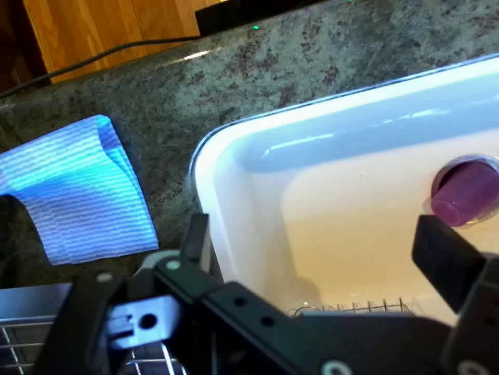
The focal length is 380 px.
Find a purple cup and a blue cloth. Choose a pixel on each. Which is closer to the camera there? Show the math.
Purple cup: at (470, 193), depth ≈ 57.5 cm
Blue cloth: at (80, 193), depth ≈ 45.7 cm
Comparison: 45.7 < 57.5
Answer: blue cloth
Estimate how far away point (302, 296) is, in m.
0.68
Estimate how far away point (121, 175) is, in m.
0.44
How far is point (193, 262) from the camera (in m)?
0.12
